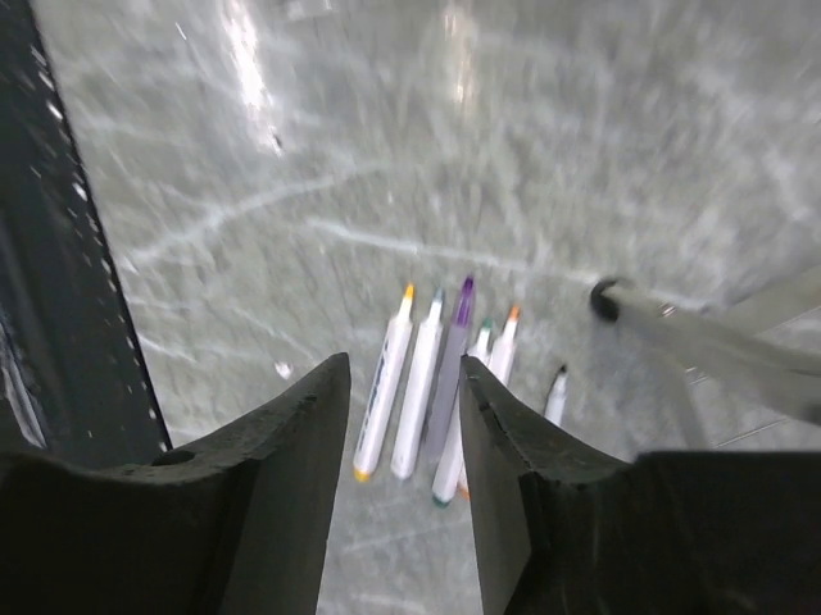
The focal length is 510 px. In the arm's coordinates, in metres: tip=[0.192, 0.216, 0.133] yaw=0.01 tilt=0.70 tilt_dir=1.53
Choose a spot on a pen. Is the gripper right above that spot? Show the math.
Pen: pixel (398, 336)
Where the gripper would land: (403, 302)
Gap right in the image ≈ -0.003 m
Gap up in the image ≈ -0.017 m
Image right, in the arm's axes = (cos(yaw), sin(yaw)) = (cos(0.01), sin(0.01)) = (1.000, 0.010)
Image up, in the arm's axes = (-sin(yaw), cos(yaw)) = (-0.010, 1.000)
Move = gap right * image right + gap up * image up = -0.003 * (1.000, 0.010) + (-0.017) * (-0.010, 1.000) = (-0.003, -0.017) m
Target = tip + move = (0.192, 0.216) + (-0.003, -0.017) = (0.189, 0.199) m
Distance to move = sqrt((-0.003)^2 + (-0.017)^2) = 0.017 m
Lined up (within 0.02 m)? 0.017 < 0.02, so yes
